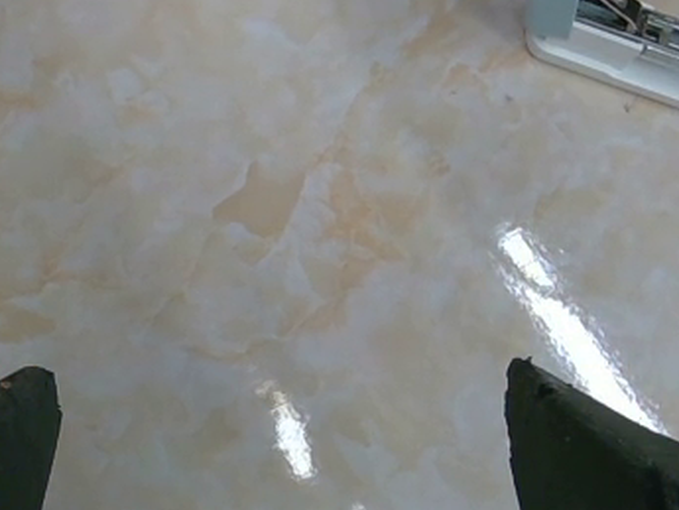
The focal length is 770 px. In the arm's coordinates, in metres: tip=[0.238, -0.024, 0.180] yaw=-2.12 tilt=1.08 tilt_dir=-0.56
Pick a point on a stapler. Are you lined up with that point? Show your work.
Stapler: pixel (587, 24)
Going straight down, the gripper lands at: (274, 421)
Gap right in the picture: about 0.129 m
Gap up in the picture: about 0.160 m
Picture right, in the arm's axes = (cos(yaw), sin(yaw)) = (cos(-2.12), sin(-2.12)) = (-0.522, -0.853)
Picture up, in the arm's axes = (-sin(yaw), cos(yaw)) = (0.853, -0.522)
Move = gap right * picture right + gap up * picture up = 0.129 * (-0.522, -0.853) + 0.160 * (0.853, -0.522) = (0.069, -0.194) m
Goal = tip + move = (0.238, -0.024) + (0.069, -0.194) = (0.307, -0.218) m
Length of the move = sqrt(0.069^2 + (-0.194)^2) = 0.206 m
Lined up (within 0.02 m)? 0.206 >= 0.02, so no
